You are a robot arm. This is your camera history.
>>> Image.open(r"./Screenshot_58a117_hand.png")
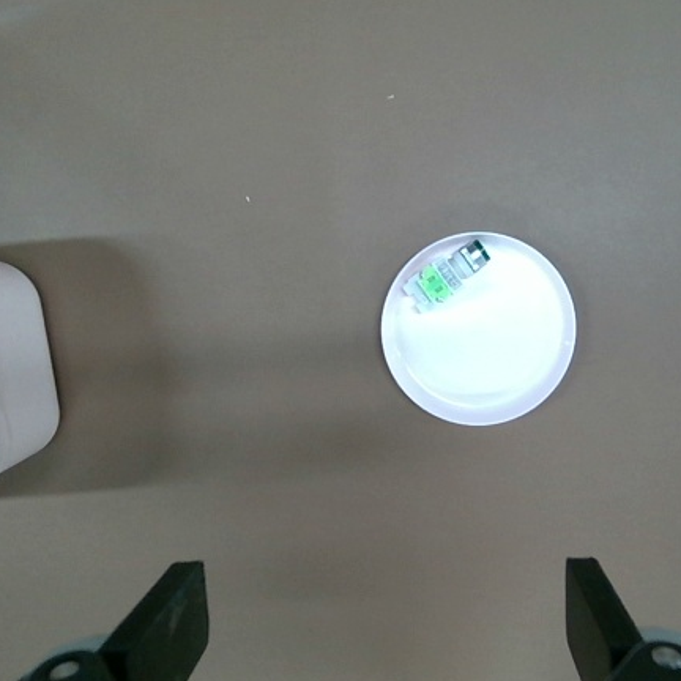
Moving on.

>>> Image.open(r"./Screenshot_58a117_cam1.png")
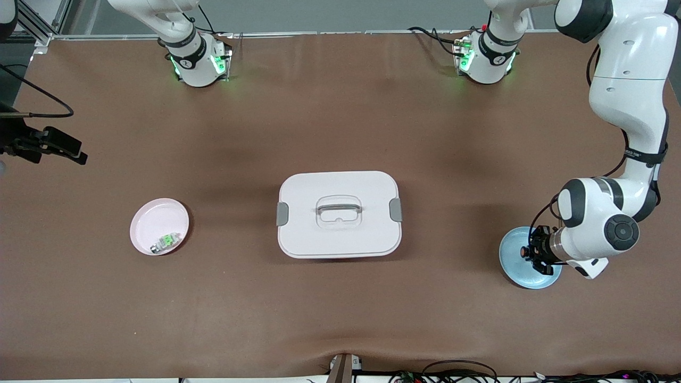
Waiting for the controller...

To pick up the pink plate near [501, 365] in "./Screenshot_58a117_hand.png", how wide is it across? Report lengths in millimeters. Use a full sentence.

From the image, the width of the pink plate near [501, 365] in "./Screenshot_58a117_hand.png" is estimated at 186 mm.

